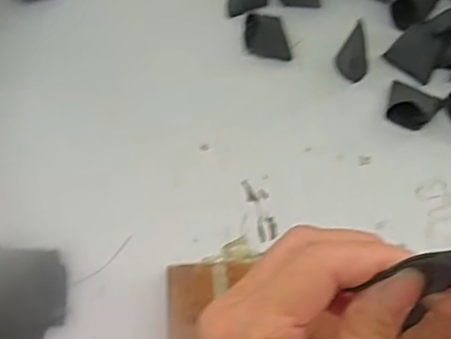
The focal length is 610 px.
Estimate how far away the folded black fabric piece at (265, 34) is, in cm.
50.3
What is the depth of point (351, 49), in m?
0.478
